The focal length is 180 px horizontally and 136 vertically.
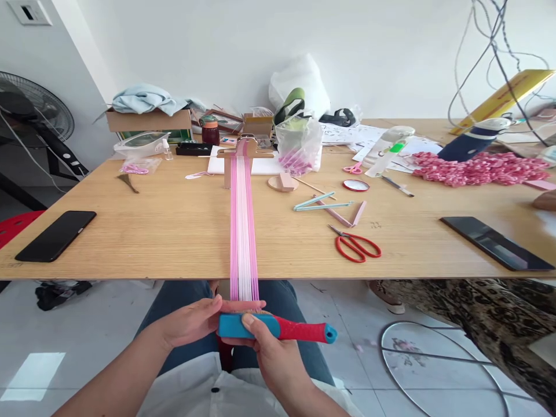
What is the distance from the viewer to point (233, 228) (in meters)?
0.354

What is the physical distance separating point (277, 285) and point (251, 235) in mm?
318

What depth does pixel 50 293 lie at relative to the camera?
673mm

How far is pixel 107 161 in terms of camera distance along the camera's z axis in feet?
1.784

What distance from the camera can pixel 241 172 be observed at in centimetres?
42.9

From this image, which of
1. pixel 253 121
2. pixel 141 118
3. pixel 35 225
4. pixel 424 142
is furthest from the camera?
pixel 424 142

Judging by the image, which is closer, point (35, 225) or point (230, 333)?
point (230, 333)

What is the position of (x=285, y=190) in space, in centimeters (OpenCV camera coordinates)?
(1.7, -7.0, 55.5)

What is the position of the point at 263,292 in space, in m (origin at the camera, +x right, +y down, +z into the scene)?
(-0.045, 0.321, 0.533)

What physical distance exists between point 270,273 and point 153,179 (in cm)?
50.8

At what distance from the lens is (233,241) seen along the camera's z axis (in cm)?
34.2

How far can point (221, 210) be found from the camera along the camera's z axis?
45.9 centimetres

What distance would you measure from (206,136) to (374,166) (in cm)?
64.8

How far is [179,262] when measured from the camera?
321 mm

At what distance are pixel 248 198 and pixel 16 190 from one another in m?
1.480

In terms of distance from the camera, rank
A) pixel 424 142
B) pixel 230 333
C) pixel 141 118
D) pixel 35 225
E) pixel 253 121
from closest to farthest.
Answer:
pixel 230 333
pixel 35 225
pixel 141 118
pixel 253 121
pixel 424 142

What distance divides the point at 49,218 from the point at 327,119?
1.307 metres

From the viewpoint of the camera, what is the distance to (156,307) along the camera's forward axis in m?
0.403

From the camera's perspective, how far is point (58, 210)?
1.103 ft

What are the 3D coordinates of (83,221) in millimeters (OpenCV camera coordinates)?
(-458, 44, 324)

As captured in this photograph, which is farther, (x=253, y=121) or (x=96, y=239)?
(x=253, y=121)

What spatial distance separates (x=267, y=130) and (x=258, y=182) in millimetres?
466
